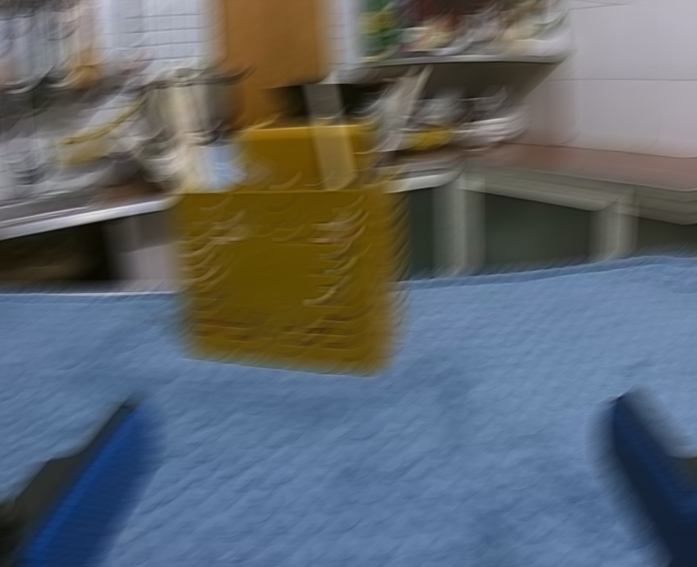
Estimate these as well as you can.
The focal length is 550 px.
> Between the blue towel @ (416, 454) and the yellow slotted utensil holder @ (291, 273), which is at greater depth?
the yellow slotted utensil holder
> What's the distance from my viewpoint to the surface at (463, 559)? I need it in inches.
8.3 in
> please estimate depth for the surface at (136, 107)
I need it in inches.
61.0 in
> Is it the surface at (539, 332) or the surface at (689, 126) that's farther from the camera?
the surface at (689, 126)
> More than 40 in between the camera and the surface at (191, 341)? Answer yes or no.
no
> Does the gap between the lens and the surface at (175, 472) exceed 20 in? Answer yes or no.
no
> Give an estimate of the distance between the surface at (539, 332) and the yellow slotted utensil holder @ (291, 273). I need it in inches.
7.8 in
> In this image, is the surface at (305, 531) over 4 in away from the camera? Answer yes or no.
yes
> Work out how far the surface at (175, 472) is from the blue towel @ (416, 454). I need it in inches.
5.2 in
